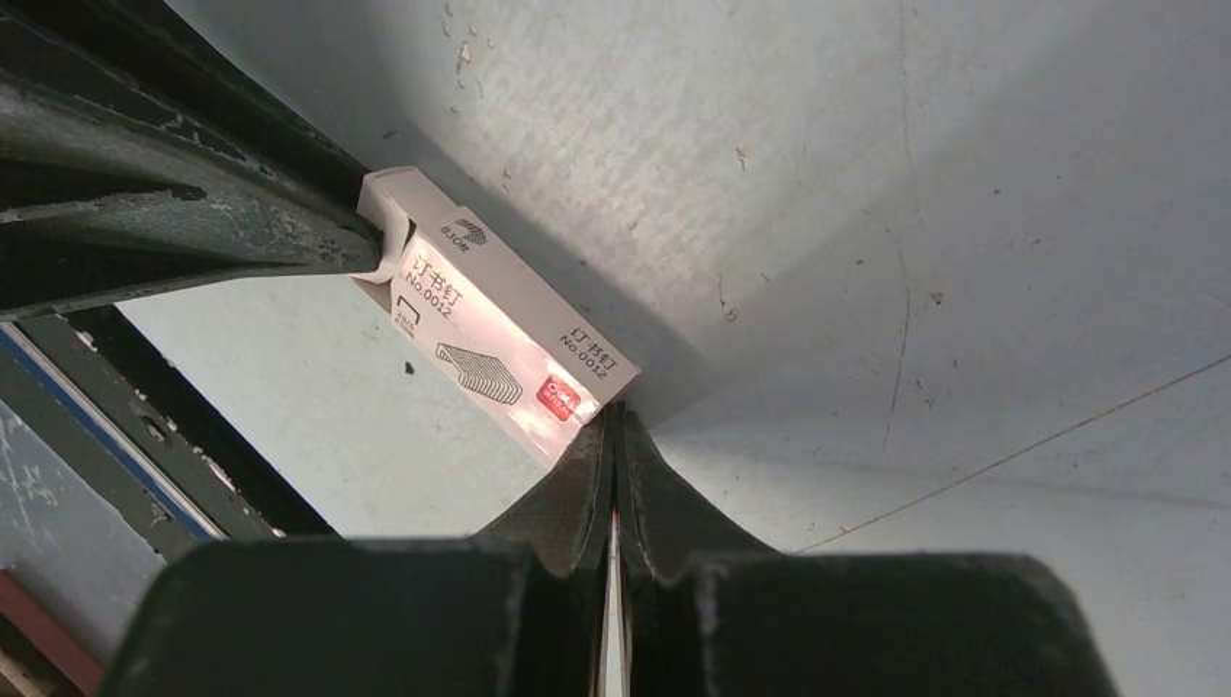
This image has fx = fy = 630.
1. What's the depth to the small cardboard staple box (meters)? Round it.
0.13
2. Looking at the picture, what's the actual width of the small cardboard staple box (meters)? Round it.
0.03
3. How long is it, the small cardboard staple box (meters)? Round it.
0.07
